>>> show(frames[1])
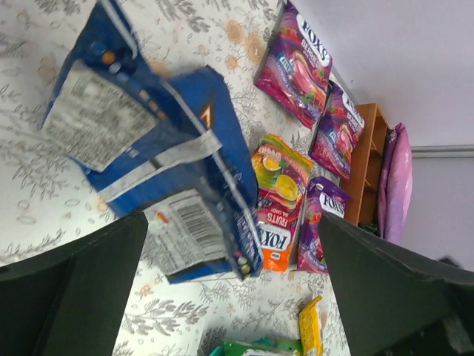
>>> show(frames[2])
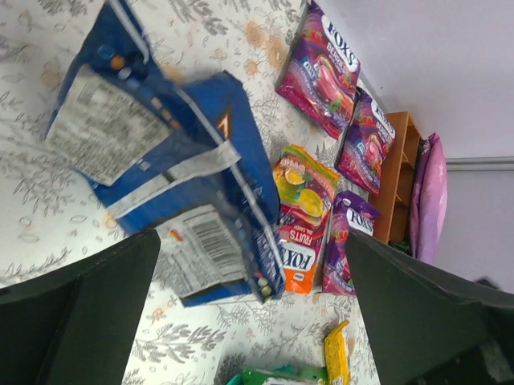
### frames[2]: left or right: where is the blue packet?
Left

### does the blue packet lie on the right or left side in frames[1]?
Left

